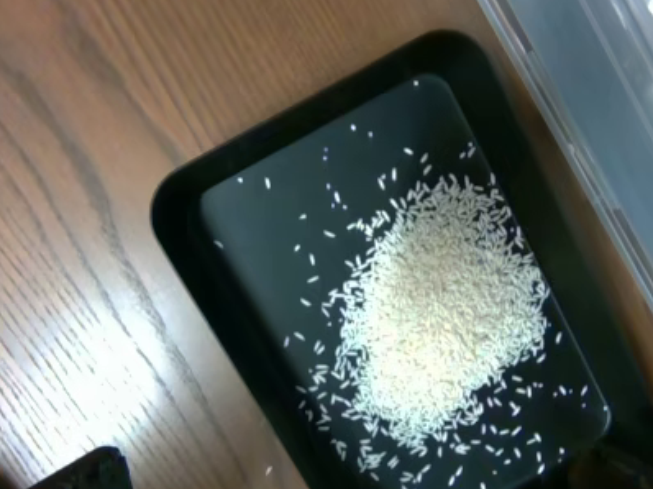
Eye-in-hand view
**What lateral direction should the gripper take to approach the rice?**
right

**In the camera image, which side of the black tray located at (189, 202) is the hand on: right or left?**
right

**Would the fingertips end up short of the black tray located at (189, 202) if the gripper moved forward exactly 0.092 metres? Yes or no?**
Yes

